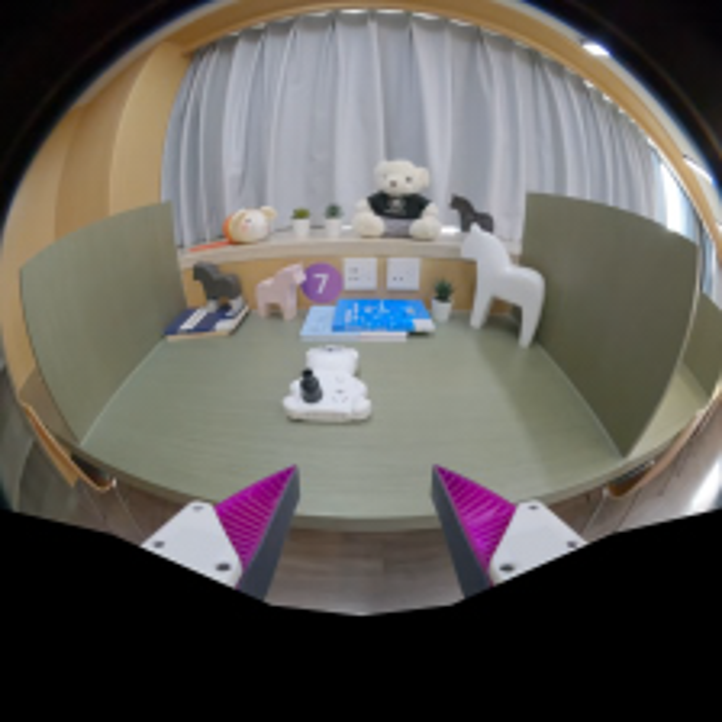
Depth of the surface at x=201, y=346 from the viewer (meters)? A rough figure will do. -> 0.63 meters.
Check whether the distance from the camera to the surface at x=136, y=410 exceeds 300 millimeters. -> Yes.
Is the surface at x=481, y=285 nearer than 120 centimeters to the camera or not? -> Yes.
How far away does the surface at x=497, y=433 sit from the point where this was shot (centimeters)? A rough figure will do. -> 39 centimeters.
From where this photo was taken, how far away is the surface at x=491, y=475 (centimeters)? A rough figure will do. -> 33 centimeters.
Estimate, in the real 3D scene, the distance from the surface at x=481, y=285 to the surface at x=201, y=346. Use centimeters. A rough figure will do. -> 72 centimeters.
